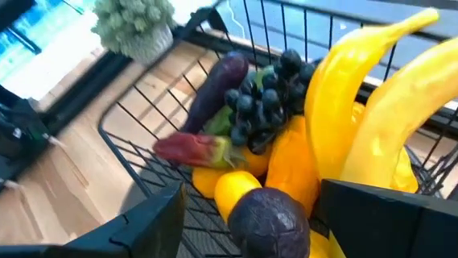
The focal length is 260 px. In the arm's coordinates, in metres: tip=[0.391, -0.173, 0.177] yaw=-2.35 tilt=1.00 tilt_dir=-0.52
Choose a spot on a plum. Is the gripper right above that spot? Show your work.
Plum: at (270, 230)
Going straight down, the gripper lands at: (287, 233)
Offset right in the image ≈ -0.009 m
Offset up in the image ≈ 0.002 m
Image right, in the arm's axes = (cos(yaw), sin(yaw)) = (cos(-2.35), sin(-2.35)) = (-0.703, -0.711)
Image up, in the arm's axes = (-sin(yaw), cos(yaw)) = (0.711, -0.703)
Move = offset right × image right + offset up × image up = -0.009 × (-0.703, -0.711) + 0.002 × (0.711, -0.703) = (0.008, 0.005) m
Goal = tip + move = (0.391, -0.173) + (0.008, 0.005) = (0.399, -0.168) m
Distance to move = √(0.008² + 0.005²) = 0.009 m
Lined up (within 0.02 m)? 0.009 < 0.02, so yes
